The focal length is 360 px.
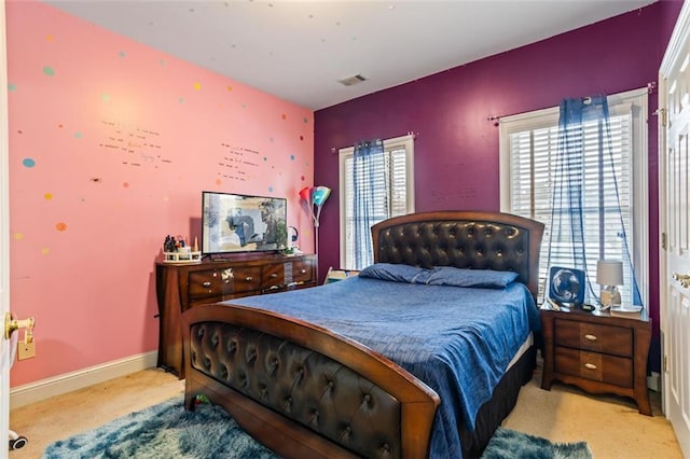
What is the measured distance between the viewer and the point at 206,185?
357 centimetres

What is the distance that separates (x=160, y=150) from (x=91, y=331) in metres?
1.59

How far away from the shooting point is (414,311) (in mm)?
2113

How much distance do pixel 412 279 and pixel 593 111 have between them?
1947 mm

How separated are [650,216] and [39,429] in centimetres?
428

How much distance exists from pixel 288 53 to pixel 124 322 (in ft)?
8.99

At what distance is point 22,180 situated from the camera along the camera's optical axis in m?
2.49

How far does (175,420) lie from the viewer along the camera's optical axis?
2160mm

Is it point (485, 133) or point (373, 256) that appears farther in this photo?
point (373, 256)

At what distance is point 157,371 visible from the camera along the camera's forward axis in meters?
3.06

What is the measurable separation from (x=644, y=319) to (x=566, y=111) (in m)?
1.65

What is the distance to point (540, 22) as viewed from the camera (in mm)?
2822

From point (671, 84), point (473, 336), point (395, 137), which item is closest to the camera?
point (473, 336)

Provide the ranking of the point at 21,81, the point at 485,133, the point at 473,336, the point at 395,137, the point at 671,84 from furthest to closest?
the point at 395,137, the point at 485,133, the point at 21,81, the point at 671,84, the point at 473,336

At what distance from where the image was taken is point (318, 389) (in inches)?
59.8

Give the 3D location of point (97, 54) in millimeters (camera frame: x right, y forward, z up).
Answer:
(-1962, 2855, 1389)

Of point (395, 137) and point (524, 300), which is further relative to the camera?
point (395, 137)

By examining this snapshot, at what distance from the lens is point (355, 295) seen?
8.74ft

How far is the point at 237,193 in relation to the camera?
383 centimetres

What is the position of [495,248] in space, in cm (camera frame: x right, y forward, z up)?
(135, 324, -17)

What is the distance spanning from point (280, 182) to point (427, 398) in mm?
3529

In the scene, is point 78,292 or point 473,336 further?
point 78,292

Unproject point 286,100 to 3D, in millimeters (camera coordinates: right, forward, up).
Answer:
(-719, 4406, 1576)
